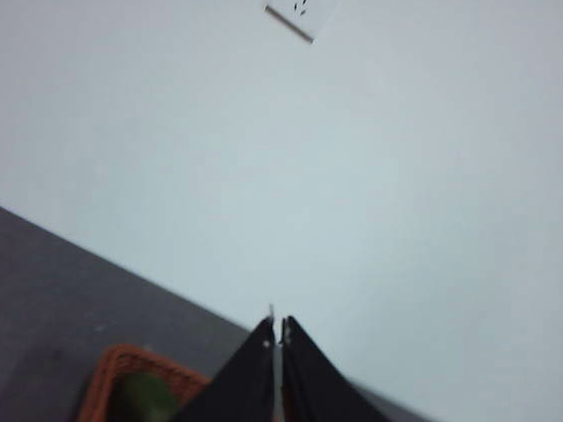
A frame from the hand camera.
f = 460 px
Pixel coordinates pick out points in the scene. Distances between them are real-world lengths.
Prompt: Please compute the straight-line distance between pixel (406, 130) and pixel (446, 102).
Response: 3.4 inches

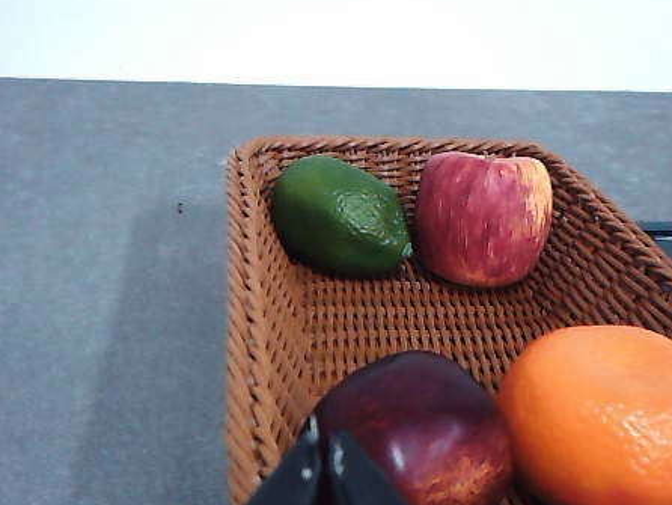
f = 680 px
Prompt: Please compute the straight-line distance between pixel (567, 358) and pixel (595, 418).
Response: 1.0 inches

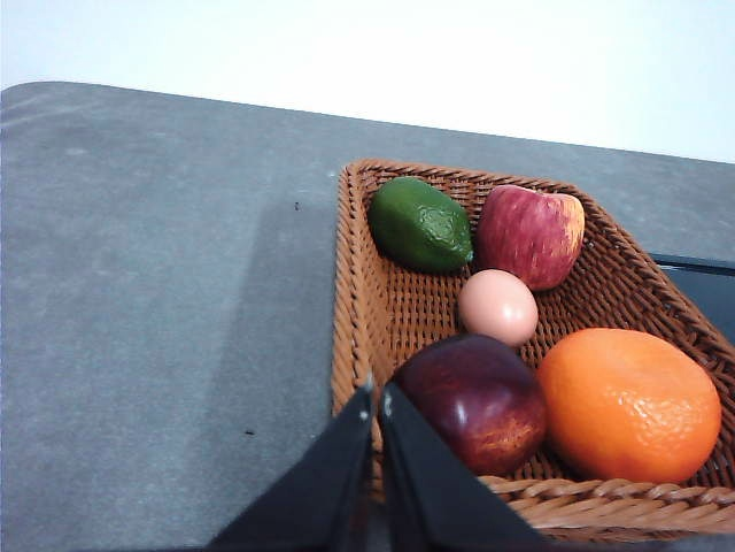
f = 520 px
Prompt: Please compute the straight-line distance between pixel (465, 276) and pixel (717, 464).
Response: 7.6 inches

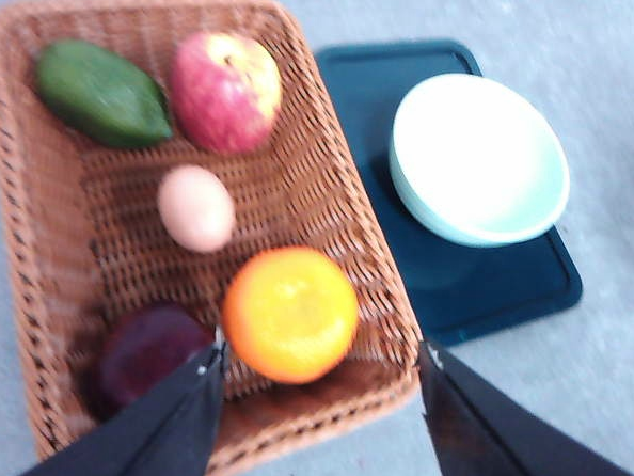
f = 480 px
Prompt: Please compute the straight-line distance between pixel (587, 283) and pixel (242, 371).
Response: 11.6 inches

